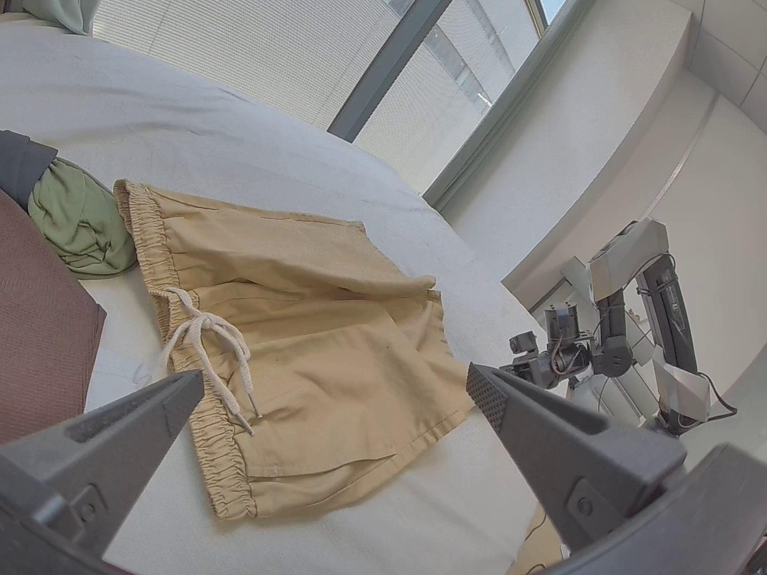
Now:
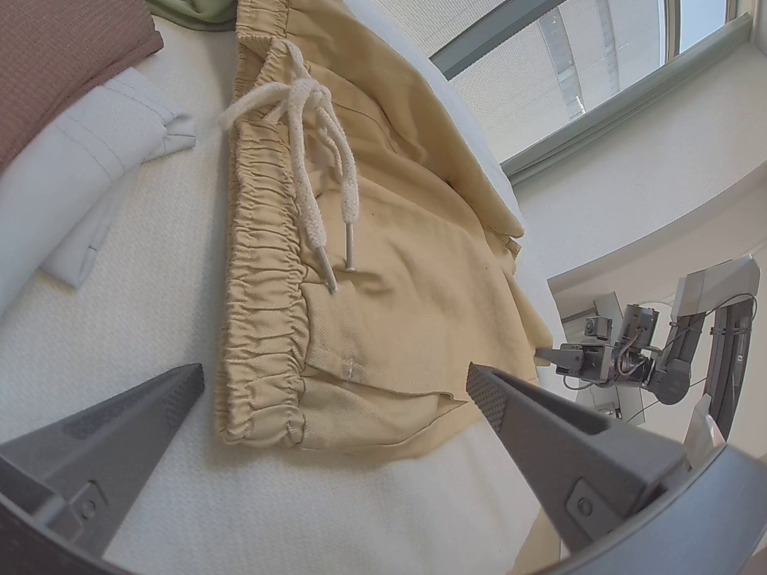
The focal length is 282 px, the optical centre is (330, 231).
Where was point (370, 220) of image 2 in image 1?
[275, 365]
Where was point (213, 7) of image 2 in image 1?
[124, 260]
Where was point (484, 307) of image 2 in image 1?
[394, 378]
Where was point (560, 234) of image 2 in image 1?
[505, 228]
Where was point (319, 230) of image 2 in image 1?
[233, 403]
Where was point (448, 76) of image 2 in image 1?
[353, 134]
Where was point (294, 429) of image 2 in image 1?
[251, 508]
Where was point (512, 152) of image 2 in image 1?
[435, 175]
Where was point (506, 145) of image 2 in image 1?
[427, 170]
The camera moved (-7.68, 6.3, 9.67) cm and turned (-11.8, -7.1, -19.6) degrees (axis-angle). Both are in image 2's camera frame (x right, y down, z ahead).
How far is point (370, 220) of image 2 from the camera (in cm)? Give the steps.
In image 1: (275, 365)
Lens distortion: too large to triangulate
Depth ≈ 18.2 cm
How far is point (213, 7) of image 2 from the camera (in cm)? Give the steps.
In image 1: (124, 260)
Lens distortion: too large to triangulate
Depth ≈ 14.5 cm
